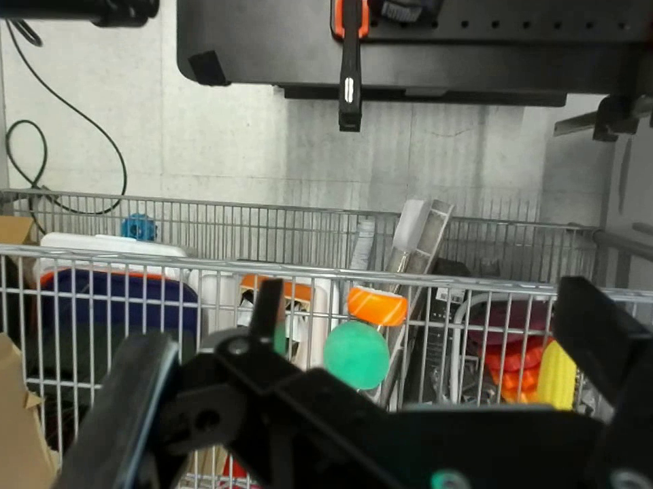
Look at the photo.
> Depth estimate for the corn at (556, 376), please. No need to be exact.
49cm
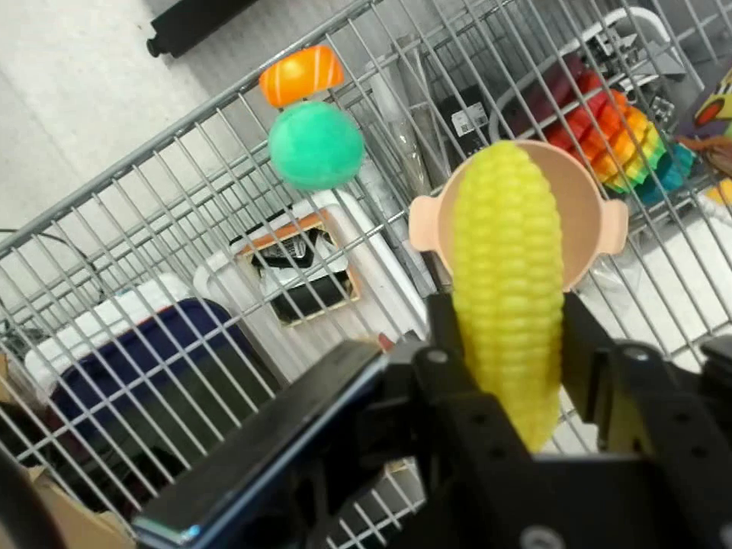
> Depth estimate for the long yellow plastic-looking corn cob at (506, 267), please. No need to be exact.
15cm
